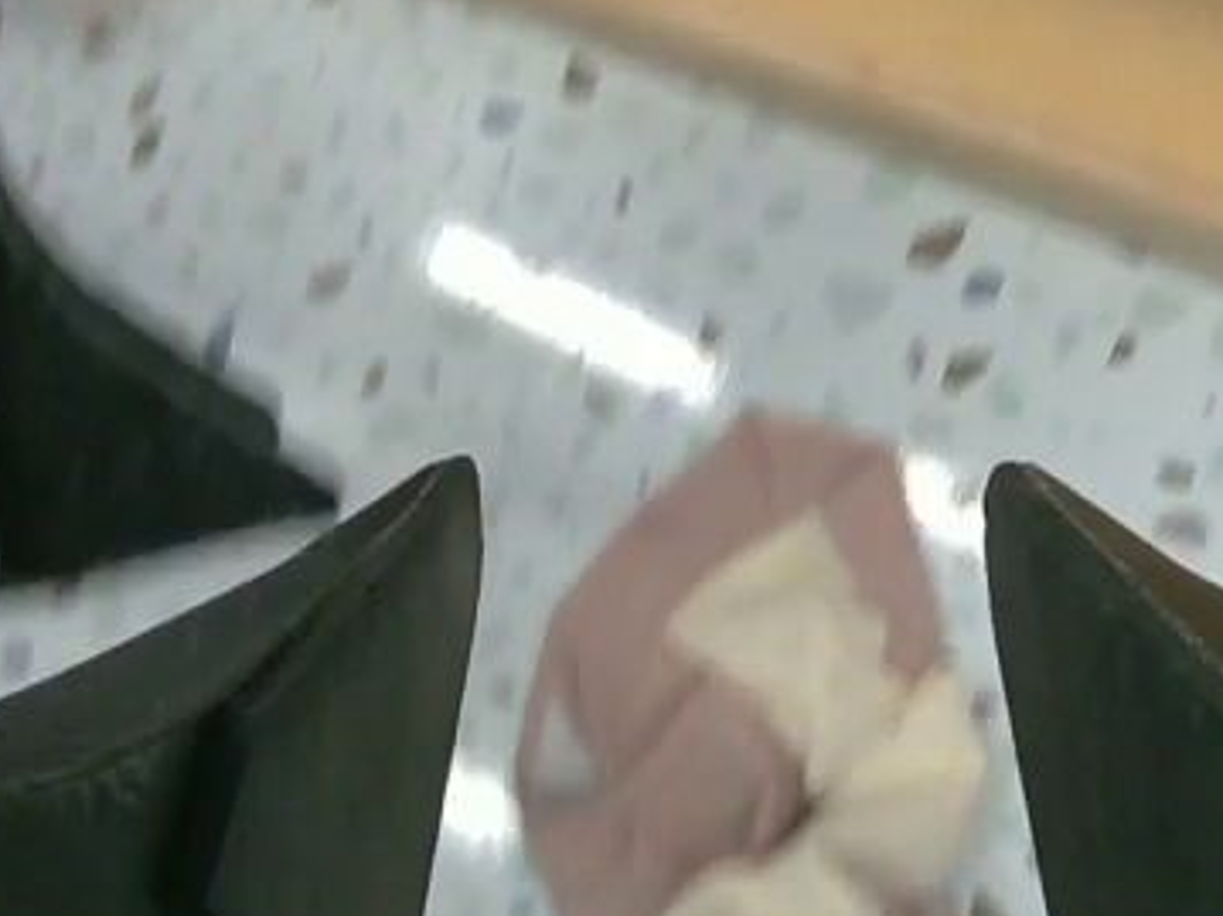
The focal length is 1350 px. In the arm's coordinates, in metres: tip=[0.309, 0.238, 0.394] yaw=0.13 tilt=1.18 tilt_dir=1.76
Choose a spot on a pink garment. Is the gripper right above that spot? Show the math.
Pink garment: pixel (652, 767)
Going straight down, the gripper lands at: (875, 669)
Offset right in the picture: about -0.085 m
Offset up in the picture: about -0.034 m
Picture right, in the arm's axes = (cos(yaw), sin(yaw)) = (cos(0.13), sin(0.13)) = (0.992, 0.130)
Picture up, in the arm's axes = (-sin(yaw), cos(yaw)) = (-0.130, 0.992)
Move = offset right * picture right + offset up * picture up = -0.085 * (0.992, 0.130) + (-0.034) * (-0.130, 0.992) = (-0.080, -0.045) m
Target = tip + move = (0.309, 0.238) + (-0.080, -0.045) = (0.229, 0.193) m
Length of the move = sqrt((-0.080)^2 + (-0.045)^2) = 0.092 m
Lined up (within 0.02 m)? 0.092 >= 0.02, so no
